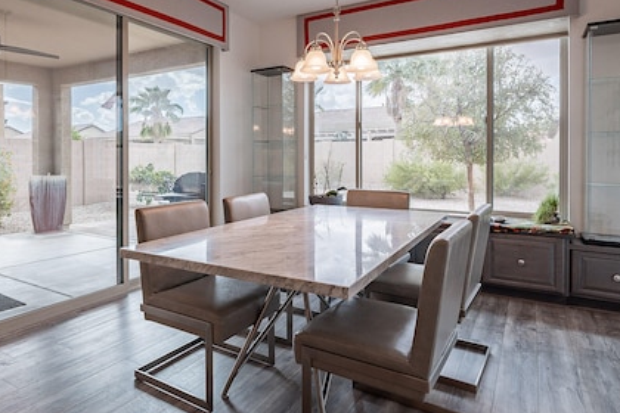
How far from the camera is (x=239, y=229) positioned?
2382 mm

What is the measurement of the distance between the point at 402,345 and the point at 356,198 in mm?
2123

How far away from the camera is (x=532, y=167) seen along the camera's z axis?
4.30 m

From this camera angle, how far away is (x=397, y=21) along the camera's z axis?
4.26 m

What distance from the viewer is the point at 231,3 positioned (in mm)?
4330

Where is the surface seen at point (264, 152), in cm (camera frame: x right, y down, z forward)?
(-54, -63, 503)

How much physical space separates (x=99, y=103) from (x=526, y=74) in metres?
3.81

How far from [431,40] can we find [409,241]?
9.72 feet

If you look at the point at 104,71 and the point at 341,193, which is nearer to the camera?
the point at 104,71

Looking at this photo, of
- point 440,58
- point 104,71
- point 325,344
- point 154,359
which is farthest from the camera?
point 440,58

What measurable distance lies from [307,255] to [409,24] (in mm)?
3226

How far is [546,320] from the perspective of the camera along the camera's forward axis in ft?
11.2

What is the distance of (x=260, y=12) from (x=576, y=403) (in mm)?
4231

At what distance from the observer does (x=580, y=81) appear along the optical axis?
12.4ft

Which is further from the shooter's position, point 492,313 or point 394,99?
point 394,99

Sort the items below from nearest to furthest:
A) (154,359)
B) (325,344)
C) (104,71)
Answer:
(325,344) < (154,359) < (104,71)

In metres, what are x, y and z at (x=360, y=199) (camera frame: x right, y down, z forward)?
(0.40, -0.07, 3.69)

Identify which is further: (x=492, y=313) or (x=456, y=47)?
(x=456, y=47)

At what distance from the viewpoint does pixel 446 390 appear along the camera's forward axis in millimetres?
2399

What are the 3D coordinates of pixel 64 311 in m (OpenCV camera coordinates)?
(-1.78, 0.76, 3.05)

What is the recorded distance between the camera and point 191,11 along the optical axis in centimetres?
385

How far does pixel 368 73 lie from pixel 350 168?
260 cm

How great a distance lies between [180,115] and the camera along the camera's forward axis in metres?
4.11
